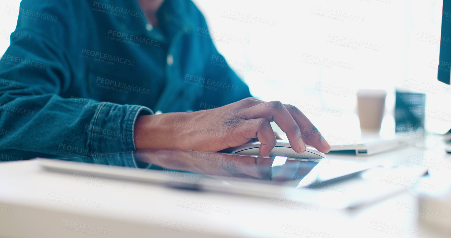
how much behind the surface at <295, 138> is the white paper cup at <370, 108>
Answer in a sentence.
The white paper cup at <370, 108> is more remote from the camera than the surface at <295, 138> by 38.3 centimeters.
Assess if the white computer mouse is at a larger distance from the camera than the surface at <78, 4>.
No.
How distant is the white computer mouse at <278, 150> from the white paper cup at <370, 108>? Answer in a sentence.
Taking depth into account, the white paper cup at <370, 108> and the white computer mouse at <278, 150> are 47.4 centimeters apart.
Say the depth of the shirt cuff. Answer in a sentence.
The distance between the lens and the shirt cuff is 36.9 centimeters.
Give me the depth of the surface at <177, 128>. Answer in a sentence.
The distance from the camera to the surface at <177, 128> is 39.1 centimeters.
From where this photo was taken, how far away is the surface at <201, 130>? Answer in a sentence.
Looking through the camera, the surface at <201, 130> is about 38.0 centimeters away.
